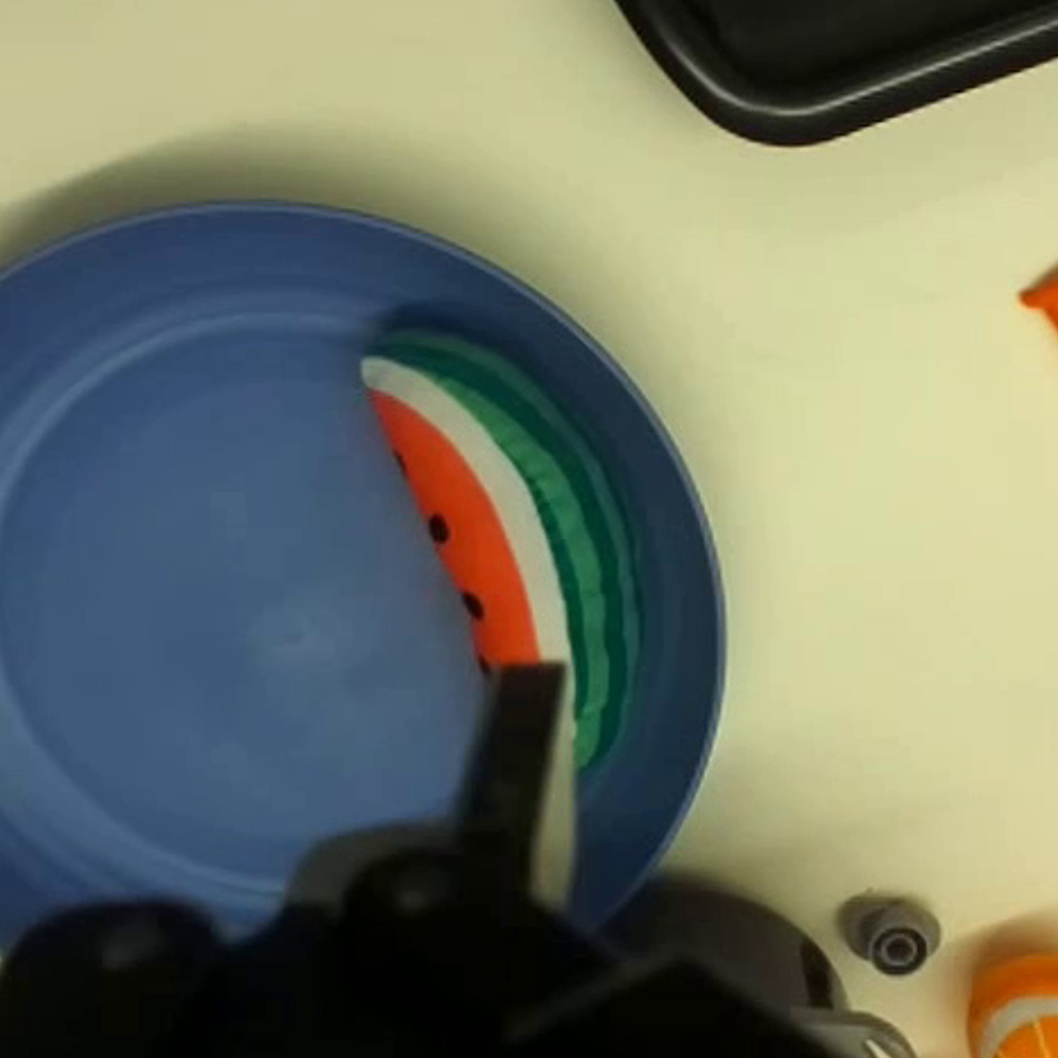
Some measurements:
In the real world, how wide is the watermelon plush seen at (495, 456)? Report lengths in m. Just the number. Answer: 0.049
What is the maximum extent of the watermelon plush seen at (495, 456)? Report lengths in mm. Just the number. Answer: 128
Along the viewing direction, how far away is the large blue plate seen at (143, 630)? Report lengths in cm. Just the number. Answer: 49.3
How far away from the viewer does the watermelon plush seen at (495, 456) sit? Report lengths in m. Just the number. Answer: 0.430
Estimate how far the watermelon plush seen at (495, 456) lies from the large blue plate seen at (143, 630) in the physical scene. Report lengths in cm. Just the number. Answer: 13.7
